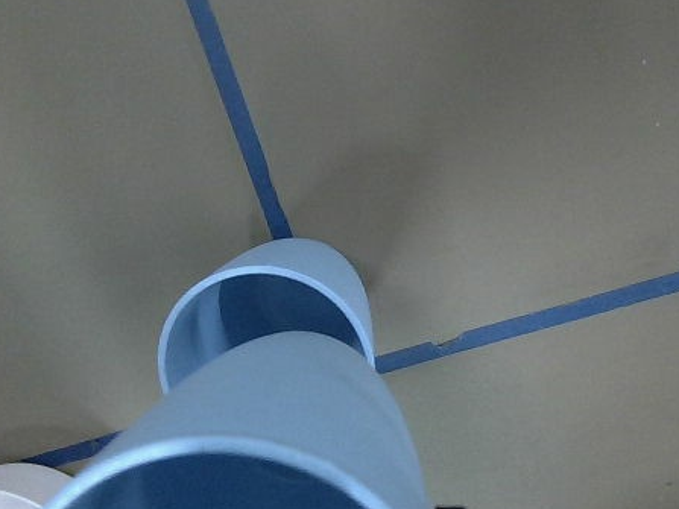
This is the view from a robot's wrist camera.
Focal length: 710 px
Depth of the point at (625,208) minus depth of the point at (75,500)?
19.3 centimeters

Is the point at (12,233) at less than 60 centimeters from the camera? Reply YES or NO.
YES

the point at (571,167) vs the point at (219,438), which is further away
the point at (571,167)

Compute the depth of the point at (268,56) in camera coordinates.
33.0 centimeters

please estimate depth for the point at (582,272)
33.7 centimeters

